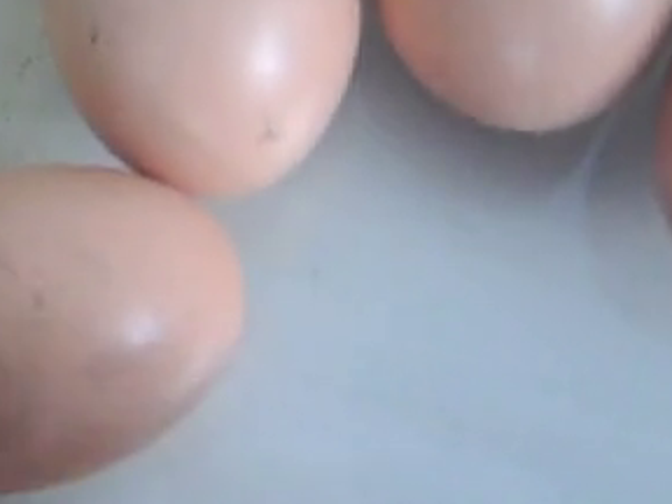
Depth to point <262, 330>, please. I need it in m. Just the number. 0.173
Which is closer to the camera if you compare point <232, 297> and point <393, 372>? point <232, 297>
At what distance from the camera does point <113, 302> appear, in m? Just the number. 0.135
